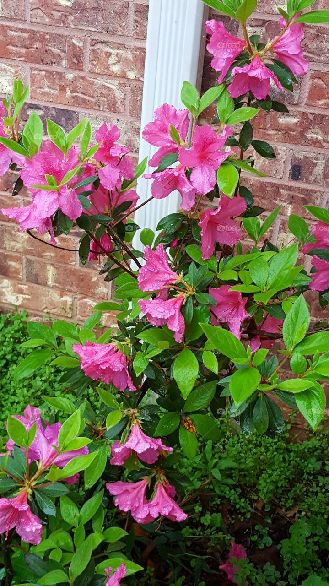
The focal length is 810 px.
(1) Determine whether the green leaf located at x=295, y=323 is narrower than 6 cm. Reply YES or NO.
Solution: YES
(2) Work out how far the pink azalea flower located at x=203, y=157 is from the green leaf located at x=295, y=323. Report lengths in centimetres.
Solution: approximately 24 cm
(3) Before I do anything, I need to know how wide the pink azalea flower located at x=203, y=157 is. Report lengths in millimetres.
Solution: approximately 80 mm
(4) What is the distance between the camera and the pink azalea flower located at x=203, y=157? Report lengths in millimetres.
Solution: approximately 978 mm
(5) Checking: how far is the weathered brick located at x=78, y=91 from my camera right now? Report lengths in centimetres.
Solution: approximately 168 cm
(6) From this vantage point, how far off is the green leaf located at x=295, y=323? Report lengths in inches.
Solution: approximately 35 in
